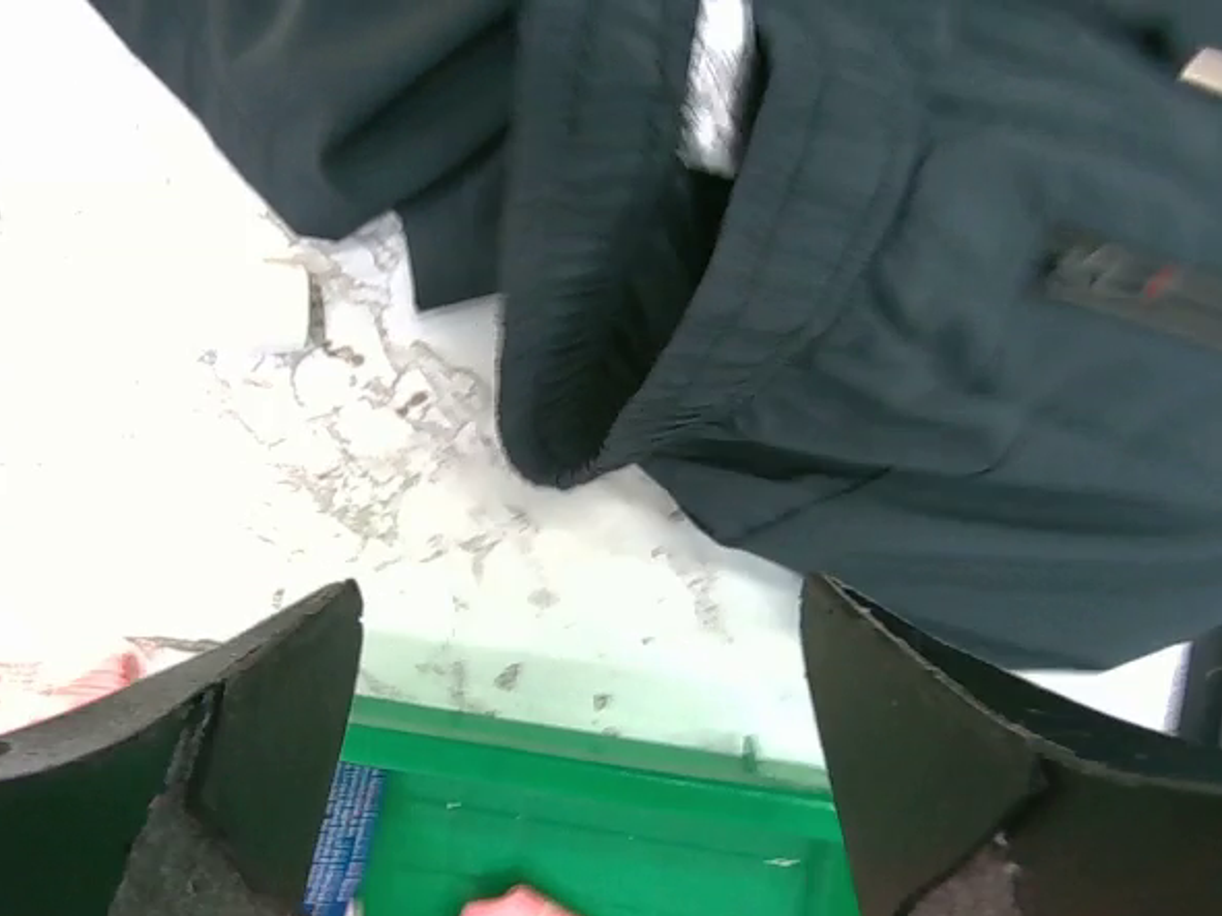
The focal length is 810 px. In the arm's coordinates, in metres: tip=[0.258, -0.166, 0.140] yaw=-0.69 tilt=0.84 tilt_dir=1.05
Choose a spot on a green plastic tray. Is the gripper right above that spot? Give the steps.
Green plastic tray: at (697, 857)
Spot straight below the gripper: (653, 532)
Offset right in the picture ≈ 0.016 m
Offset up in the picture ≈ -0.114 m
Picture right, in the arm's axes = (cos(yaw), sin(yaw)) = (cos(-0.69), sin(-0.69)) = (0.771, -0.637)
Picture up, in the arm's axes = (-sin(yaw), cos(yaw)) = (0.637, 0.771)
Move = offset right * picture right + offset up * picture up = 0.016 * (0.771, -0.637) + (-0.114) * (0.637, 0.771) = (-0.060, -0.098) m
Target = tip + move = (0.258, -0.166) + (-0.060, -0.098) = (0.198, -0.264) m
Length of the move = sqrt((-0.060)^2 + (-0.098)^2) = 0.115 m
Lined up (within 0.02 m)? 0.115 >= 0.02, so no
